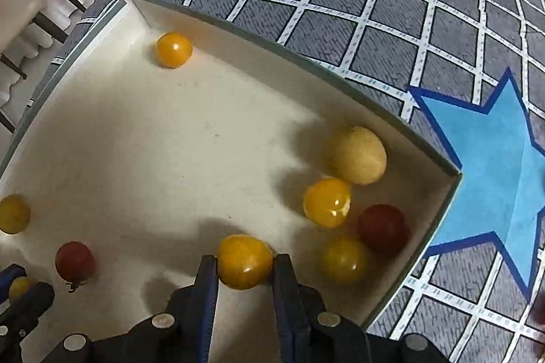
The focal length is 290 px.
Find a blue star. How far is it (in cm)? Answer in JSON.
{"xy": [495, 159], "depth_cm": 11.4}
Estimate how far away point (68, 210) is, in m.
0.161
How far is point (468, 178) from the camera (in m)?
0.117
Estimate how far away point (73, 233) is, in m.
0.157
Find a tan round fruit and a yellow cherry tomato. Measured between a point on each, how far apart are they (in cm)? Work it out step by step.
Tan round fruit: pixel (358, 159), depth ≈ 11.0 cm
Yellow cherry tomato: pixel (328, 198), depth ≈ 11.4 cm
Gap across the image ≈ 1.9 cm
Depth gap = 11.4 - 11.0 = 0.4 cm
Distance = √(gap across the image² + depth gap²) = √(1.9² + 0.4²) = 1.9 cm
